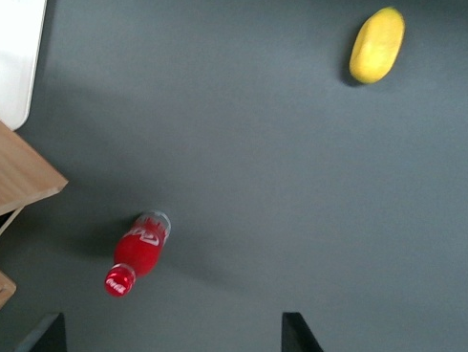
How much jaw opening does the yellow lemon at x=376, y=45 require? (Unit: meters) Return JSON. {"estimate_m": 0.053}
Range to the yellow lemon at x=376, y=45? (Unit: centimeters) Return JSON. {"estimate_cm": 42.9}
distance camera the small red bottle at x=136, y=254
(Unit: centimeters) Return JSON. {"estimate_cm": 41.7}
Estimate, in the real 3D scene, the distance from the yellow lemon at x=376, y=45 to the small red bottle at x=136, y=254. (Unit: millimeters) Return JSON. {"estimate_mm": 371}
